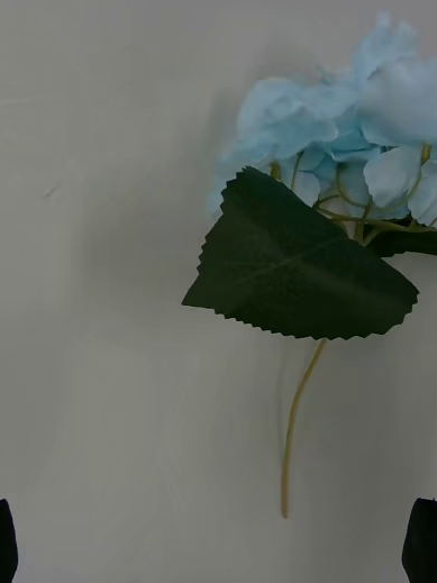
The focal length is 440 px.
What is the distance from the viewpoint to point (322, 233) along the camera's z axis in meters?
0.172

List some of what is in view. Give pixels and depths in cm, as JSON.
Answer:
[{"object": "blue flower", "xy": [376, 134], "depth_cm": 18.4}]

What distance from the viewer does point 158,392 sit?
277 millimetres

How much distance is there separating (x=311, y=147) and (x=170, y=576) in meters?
0.298

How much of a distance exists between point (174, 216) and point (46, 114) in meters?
0.087

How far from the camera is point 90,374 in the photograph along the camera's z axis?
10.56 inches

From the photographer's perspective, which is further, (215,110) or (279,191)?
(215,110)

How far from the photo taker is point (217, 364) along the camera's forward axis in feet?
0.913

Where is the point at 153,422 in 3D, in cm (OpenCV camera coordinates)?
(-4.2, 8.4, 28.1)

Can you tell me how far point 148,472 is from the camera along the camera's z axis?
0.942 ft

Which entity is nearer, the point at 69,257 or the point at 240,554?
the point at 69,257

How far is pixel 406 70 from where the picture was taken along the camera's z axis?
163 mm

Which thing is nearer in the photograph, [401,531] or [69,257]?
[69,257]

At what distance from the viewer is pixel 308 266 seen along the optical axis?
0.165m

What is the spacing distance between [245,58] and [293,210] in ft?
0.406

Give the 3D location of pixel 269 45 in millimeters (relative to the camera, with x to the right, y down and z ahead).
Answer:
(28, -137, 244)

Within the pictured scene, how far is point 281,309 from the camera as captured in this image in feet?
0.558

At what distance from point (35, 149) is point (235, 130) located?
0.364 feet
